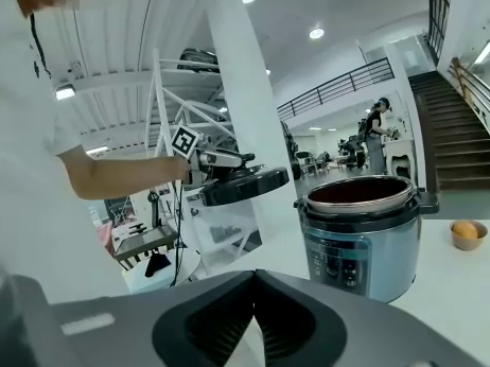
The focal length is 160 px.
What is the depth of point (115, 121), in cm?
271.1
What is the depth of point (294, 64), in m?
5.746
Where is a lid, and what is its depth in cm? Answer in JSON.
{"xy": [234, 184], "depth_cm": 32.6}
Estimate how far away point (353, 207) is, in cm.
21.7
